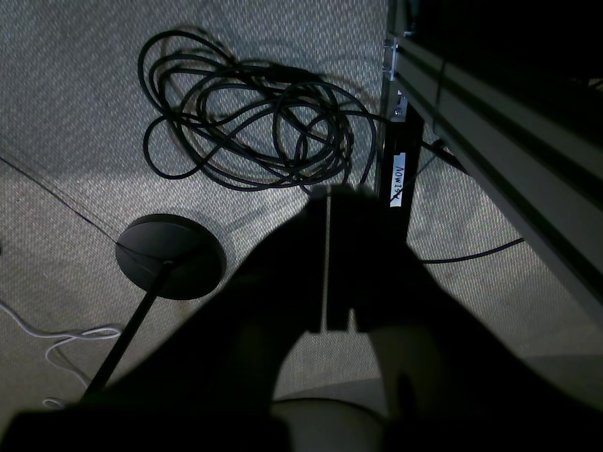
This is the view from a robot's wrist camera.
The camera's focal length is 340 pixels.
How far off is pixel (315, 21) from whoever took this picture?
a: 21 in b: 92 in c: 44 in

a

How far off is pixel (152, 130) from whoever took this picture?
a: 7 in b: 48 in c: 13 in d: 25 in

d

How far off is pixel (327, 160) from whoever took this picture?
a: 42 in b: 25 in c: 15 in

b

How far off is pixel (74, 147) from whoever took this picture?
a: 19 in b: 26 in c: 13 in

b

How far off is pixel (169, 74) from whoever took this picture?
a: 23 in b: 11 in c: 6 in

a

